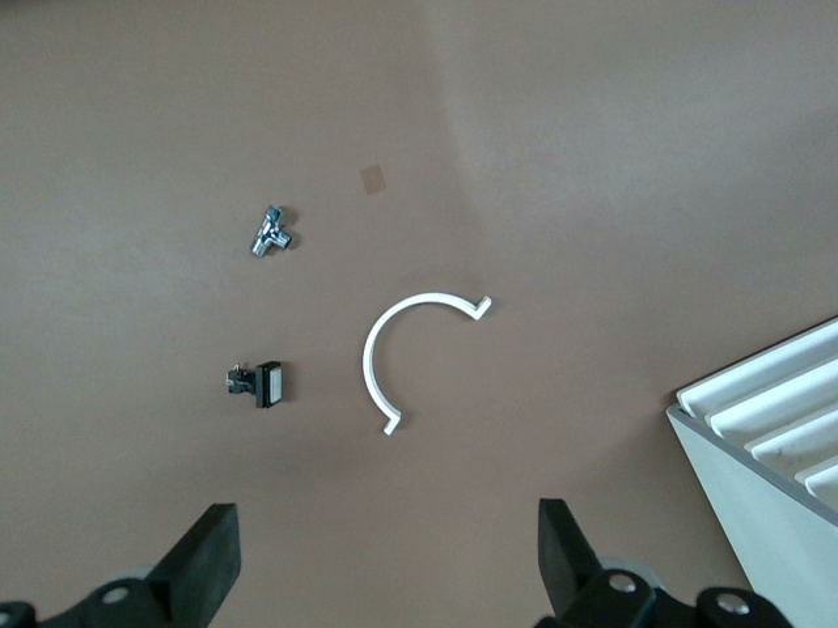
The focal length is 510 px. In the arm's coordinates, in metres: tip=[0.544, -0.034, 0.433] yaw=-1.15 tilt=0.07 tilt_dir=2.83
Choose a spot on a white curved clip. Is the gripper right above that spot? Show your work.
White curved clip: at (432, 297)
Spot straight below the gripper: (430, 321)
Gap right in the image ≈ 0.003 m
Gap up in the image ≈ 0.029 m
Image right, in the arm's axes = (cos(yaw), sin(yaw)) = (cos(-1.15), sin(-1.15)) = (0.408, -0.913)
Image up, in the arm's axes = (-sin(yaw), cos(yaw)) = (0.913, 0.408)
Move = gap right × image right + gap up × image up = 0.003 × (0.408, -0.913) + 0.029 × (0.913, 0.408) = (0.028, 0.009) m
Target = tip + move = (0.544, -0.034) + (0.028, 0.009) = (0.572, -0.025) m
Length of the move = √(0.028² + 0.009²) = 0.029 m
Lined up (within 0.02 m)? 0.029 ≥ 0.02, so no
